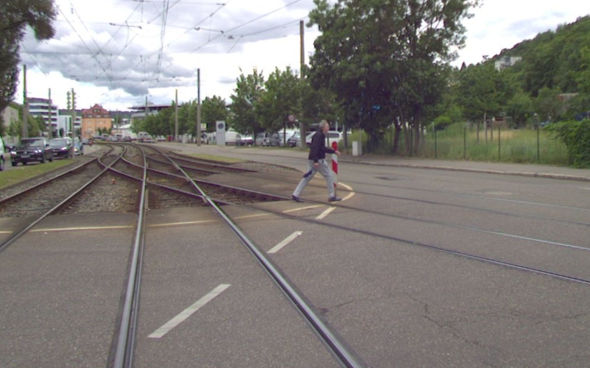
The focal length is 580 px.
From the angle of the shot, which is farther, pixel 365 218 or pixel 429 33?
pixel 429 33

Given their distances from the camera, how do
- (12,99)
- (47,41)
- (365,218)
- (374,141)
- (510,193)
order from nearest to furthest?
(365,218) < (510,193) < (374,141) < (47,41) < (12,99)

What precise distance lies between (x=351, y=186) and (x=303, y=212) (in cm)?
473

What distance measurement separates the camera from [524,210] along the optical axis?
34.0ft

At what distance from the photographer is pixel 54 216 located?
39.4 feet

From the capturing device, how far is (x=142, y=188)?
18.2 m

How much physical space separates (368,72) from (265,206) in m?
25.8

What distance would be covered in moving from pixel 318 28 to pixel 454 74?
28.6 feet

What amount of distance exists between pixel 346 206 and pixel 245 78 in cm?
6040

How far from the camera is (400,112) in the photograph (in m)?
35.2

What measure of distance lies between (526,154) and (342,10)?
1458cm

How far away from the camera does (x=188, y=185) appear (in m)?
18.7

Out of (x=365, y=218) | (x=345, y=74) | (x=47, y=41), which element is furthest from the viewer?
(x=47, y=41)

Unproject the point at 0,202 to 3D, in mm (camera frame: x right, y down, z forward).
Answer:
(-7501, 430, 15281)

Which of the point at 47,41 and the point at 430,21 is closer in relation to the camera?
the point at 430,21

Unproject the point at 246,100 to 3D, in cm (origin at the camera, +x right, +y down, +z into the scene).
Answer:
(-595, -1011, 7192)

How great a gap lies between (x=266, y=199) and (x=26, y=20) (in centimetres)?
3791

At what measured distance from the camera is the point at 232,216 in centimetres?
1070

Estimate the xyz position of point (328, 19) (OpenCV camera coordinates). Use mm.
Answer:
(2052, -9650, 34416)

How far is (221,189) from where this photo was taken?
56.2 ft

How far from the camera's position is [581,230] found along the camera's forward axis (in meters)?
8.21

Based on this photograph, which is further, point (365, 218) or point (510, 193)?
point (510, 193)

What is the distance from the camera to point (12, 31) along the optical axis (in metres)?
46.4
